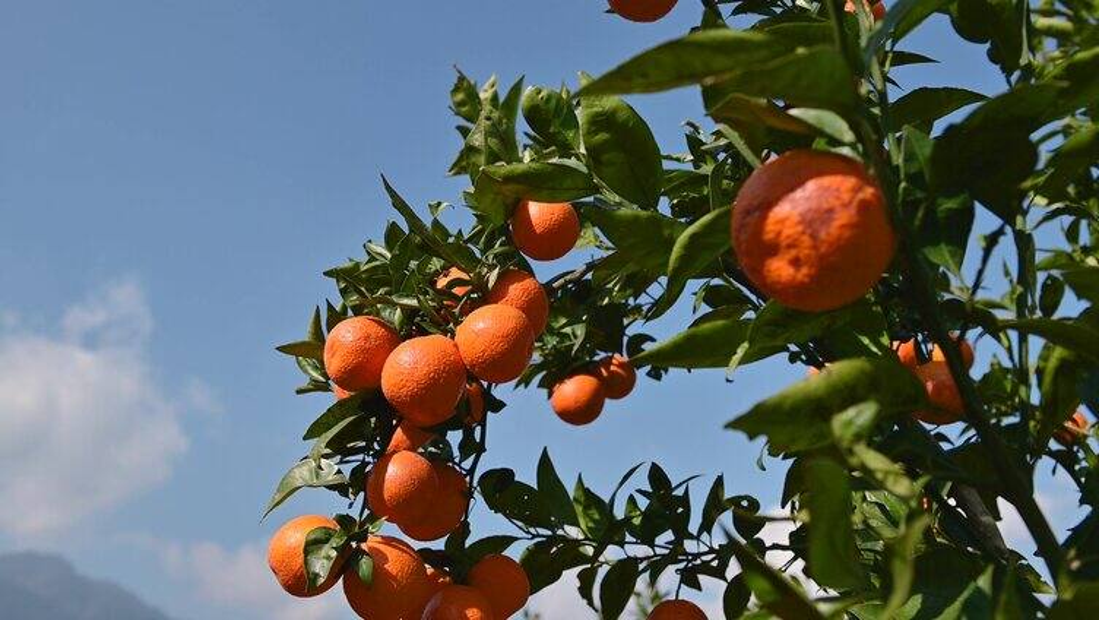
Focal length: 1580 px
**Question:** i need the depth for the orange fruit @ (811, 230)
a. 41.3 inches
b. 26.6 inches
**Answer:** b.

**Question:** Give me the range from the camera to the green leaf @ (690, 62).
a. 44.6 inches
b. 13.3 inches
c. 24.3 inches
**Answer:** c.

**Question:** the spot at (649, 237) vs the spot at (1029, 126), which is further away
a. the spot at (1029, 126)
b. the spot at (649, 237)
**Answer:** b.

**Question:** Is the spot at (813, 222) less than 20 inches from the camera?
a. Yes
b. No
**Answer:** b.

